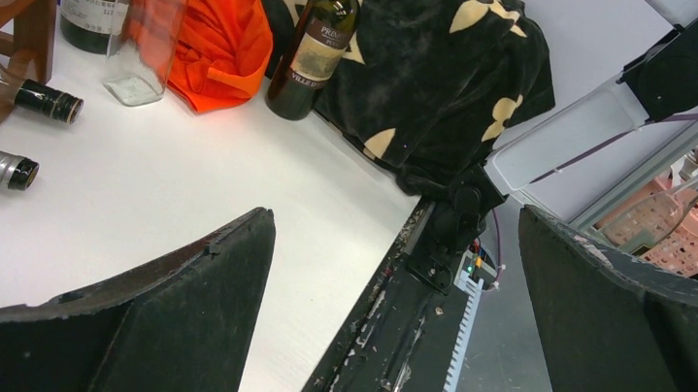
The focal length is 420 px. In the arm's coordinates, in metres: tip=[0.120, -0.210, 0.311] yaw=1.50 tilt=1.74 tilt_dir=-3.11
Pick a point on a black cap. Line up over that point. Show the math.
Black cap: pixel (25, 171)
Where the gripper would land: below the picture
Error right in the picture: about -0.214 m
Error up in the picture: about 0.164 m
Picture right, in the arm's axes = (cos(yaw), sin(yaw)) = (cos(1.50), sin(1.50)) = (0.071, 0.997)
Picture up, in the arm's axes = (-sin(yaw), cos(yaw)) = (-0.997, 0.071)
Move = error right * picture right + error up * picture up = -0.214 * (0.071, 0.997) + 0.164 * (-0.997, 0.071) = (-0.179, -0.202) m
Goal = tip + move = (0.120, -0.210) + (-0.179, -0.202) = (-0.059, -0.412) m
Length of the move = sqrt((-0.179)^2 + (-0.202)^2) = 0.270 m
Lined up before the move (within 0.02 m)? 0.270 >= 0.02, so no
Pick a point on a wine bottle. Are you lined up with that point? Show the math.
Wine bottle: pixel (8, 90)
Where the gripper would land: below the picture
Error right in the picture: about -0.276 m
Error up in the picture: about 0.241 m
Picture right, in the arm's axes = (cos(yaw), sin(yaw)) = (cos(1.50), sin(1.50)) = (0.071, 0.997)
Picture up, in the arm's axes = (-sin(yaw), cos(yaw)) = (-0.997, 0.071)
Move = error right * picture right + error up * picture up = -0.276 * (0.071, 0.997) + 0.241 * (-0.997, 0.071) = (-0.260, -0.258) m
Goal = tip + move = (0.120, -0.210) + (-0.260, -0.258) = (-0.140, -0.468) m
Length of the move = sqrt((-0.260)^2 + (-0.258)^2) = 0.366 m
Lined up (within 0.02 m)? 0.366 >= 0.02, so no
